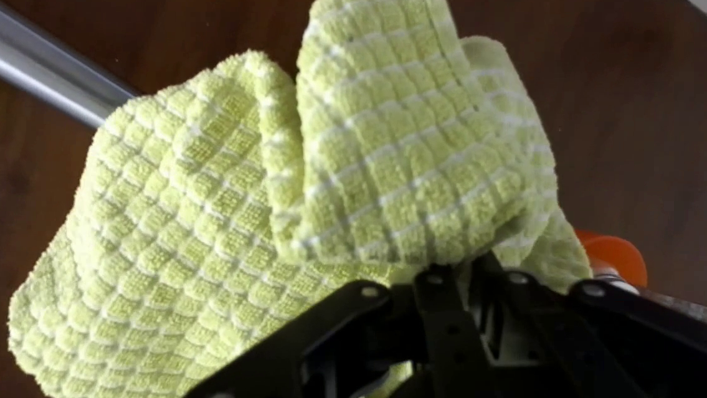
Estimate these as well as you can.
Say how far pixel (30,72) is from pixel (336,231). (in centimetres) -> It's about 12.6 centimetres.
How far are pixel (55,18) and pixel (289,328) from each other (centimetres)? -> Somewhere around 24.1 centimetres.
What distance separates pixel (55,18) from the camera (centimetres)? -> The camera is 25.1 centimetres from pixel (55,18).
